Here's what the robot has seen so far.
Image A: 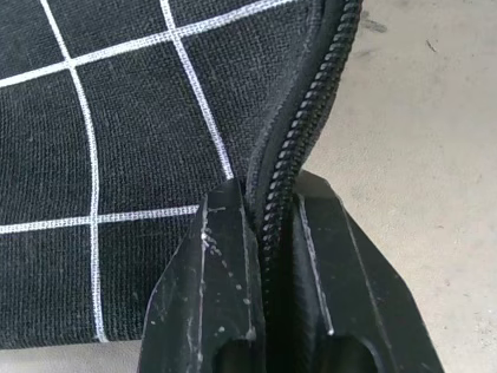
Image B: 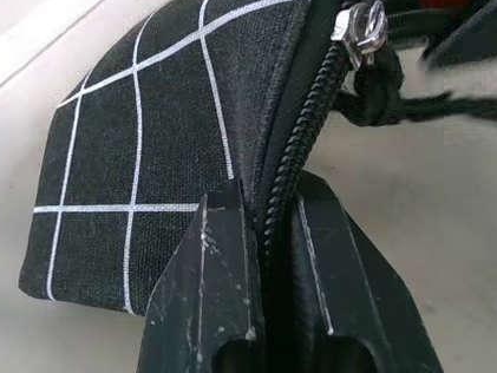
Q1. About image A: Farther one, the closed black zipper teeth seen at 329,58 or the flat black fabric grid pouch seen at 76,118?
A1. flat black fabric grid pouch

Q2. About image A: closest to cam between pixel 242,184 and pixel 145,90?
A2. pixel 242,184

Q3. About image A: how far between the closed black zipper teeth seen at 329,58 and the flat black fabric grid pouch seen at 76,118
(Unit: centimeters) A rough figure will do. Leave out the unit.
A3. 7

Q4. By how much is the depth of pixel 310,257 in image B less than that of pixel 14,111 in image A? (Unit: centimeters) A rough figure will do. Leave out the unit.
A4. 5

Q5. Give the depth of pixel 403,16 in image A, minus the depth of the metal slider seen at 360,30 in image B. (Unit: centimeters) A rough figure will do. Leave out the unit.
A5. 4

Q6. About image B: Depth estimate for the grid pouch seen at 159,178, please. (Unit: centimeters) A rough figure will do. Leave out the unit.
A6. 12

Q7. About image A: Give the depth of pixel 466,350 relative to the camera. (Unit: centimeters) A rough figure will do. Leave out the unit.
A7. 10

